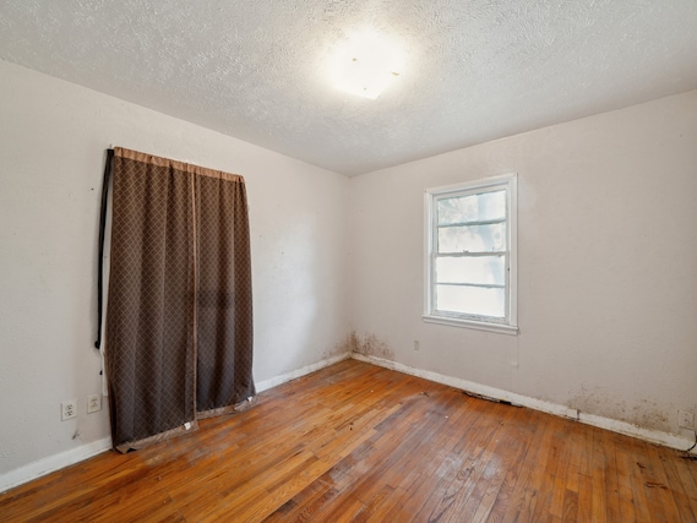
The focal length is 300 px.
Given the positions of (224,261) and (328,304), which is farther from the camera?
(328,304)

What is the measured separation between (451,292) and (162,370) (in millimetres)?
2743

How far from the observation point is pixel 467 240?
3076 millimetres

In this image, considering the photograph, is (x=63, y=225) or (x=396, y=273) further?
(x=396, y=273)

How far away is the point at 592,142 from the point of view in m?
2.27

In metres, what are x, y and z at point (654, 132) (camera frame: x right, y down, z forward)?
(2.21, -0.92, 2.02)

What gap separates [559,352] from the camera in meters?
2.42

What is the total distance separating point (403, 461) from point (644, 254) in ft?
7.47

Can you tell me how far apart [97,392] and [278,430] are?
1274mm

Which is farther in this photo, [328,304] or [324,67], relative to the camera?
[328,304]

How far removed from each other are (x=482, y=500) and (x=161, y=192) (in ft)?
9.61

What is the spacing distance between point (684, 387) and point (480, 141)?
2454mm

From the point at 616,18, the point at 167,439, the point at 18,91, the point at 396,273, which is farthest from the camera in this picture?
the point at 396,273

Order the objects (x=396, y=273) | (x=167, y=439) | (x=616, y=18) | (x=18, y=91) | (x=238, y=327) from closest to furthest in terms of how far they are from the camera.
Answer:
1. (x=616, y=18)
2. (x=18, y=91)
3. (x=167, y=439)
4. (x=238, y=327)
5. (x=396, y=273)

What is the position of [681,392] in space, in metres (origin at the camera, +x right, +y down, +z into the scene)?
(2.31, 0.91, 1.93)

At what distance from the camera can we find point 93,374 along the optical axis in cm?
212

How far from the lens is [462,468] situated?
1.84 meters

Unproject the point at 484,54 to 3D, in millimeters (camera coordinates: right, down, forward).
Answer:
(764, -1156, 1615)

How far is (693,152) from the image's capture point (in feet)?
6.22

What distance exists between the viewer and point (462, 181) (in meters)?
3.02

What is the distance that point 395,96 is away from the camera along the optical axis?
6.76ft

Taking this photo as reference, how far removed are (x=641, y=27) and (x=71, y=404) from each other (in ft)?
12.9

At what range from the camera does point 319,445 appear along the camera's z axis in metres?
2.13
